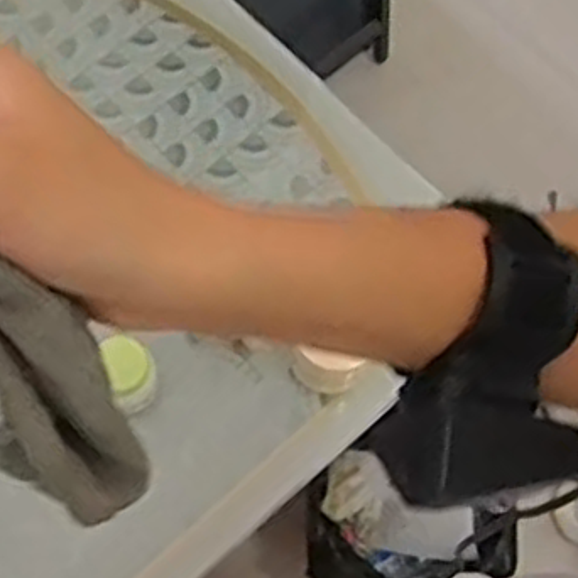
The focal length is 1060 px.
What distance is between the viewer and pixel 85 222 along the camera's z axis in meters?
0.268

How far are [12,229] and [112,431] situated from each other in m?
0.071

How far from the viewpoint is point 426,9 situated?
1694mm

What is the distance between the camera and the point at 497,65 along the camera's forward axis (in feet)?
5.462

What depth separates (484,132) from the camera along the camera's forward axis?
1.681m

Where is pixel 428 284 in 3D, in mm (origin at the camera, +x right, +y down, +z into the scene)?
(42, -1, 322)

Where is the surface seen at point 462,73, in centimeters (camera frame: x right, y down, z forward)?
(27.4, -34.2, 169.3)

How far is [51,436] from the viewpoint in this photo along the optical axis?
29.4 centimetres

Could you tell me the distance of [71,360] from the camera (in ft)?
0.945

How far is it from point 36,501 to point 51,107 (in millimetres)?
768

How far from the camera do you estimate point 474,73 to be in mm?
1684

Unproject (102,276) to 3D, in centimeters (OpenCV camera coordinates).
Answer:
(-4.9, -0.3, 27.5)

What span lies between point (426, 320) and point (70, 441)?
11.4 centimetres

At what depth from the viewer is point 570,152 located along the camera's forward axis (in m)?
1.651

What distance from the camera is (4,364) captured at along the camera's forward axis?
0.280 meters
